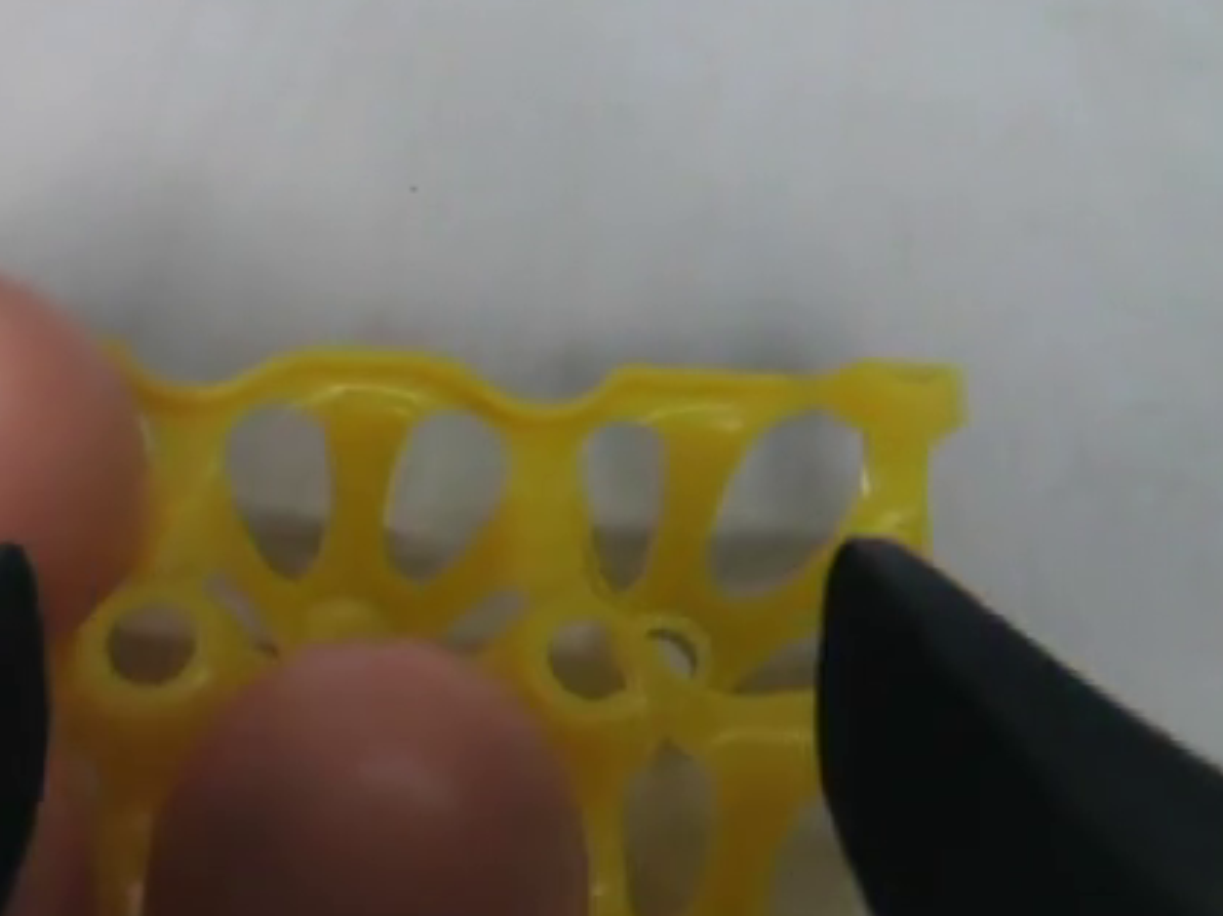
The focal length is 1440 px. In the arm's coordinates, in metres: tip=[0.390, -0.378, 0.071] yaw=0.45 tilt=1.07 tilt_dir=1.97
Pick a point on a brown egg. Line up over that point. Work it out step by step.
Brown egg: pixel (370, 858)
Spot straight below the gripper: (415, 734)
Error right in the image ≈ -0.003 m
Error up in the image ≈ -0.012 m
Image right, in the arm's axes = (cos(yaw), sin(yaw)) = (cos(0.45), sin(0.45)) = (0.900, 0.435)
Image up, in the arm's axes = (-sin(yaw), cos(yaw)) = (-0.435, 0.900)
Move = error right × image right + error up × image up = -0.003 × (0.900, 0.435) + (-0.012) × (-0.435, 0.900) = (0.003, -0.012) m
Goal = tip + move = (0.390, -0.378) + (0.003, -0.012) = (0.393, -0.390) m
Distance to move = √(0.003² + (-0.012)²) = 0.012 m
Lined up already (within 0.02 m)? 0.012 < 0.02, so yes
